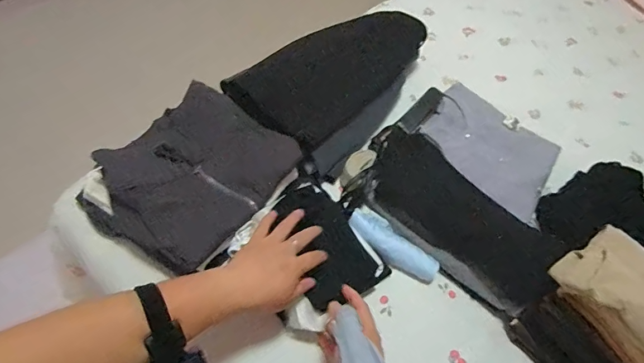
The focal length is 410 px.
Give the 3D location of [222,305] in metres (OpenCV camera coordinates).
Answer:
(-0.109, 0.135, 0.448)

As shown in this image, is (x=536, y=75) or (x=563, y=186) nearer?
(x=563, y=186)

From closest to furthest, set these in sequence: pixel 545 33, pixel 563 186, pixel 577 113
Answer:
pixel 563 186 → pixel 577 113 → pixel 545 33

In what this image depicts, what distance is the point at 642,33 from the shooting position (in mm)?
1158

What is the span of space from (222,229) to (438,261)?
34.2 centimetres

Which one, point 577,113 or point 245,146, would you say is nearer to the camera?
point 245,146

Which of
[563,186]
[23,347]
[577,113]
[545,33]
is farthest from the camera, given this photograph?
[545,33]

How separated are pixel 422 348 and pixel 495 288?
5.83 inches

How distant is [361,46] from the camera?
2.579 ft

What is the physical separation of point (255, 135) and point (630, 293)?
542 millimetres

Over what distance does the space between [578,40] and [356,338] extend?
40.83 inches

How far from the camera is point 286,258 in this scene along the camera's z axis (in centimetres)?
51.1

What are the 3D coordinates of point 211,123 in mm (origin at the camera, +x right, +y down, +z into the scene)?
(-173, -90, 641)

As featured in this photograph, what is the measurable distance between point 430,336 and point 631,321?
25.8cm

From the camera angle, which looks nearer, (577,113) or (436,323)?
(436,323)

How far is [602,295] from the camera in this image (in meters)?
0.510

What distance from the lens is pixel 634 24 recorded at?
1177 mm

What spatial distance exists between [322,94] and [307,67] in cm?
6.0

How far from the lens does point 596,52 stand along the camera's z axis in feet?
3.477

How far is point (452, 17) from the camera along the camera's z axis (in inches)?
41.42

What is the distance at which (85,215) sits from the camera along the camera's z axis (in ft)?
2.026

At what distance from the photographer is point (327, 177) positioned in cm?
70.9

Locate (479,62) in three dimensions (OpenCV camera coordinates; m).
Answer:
(0.376, -0.284, 0.980)
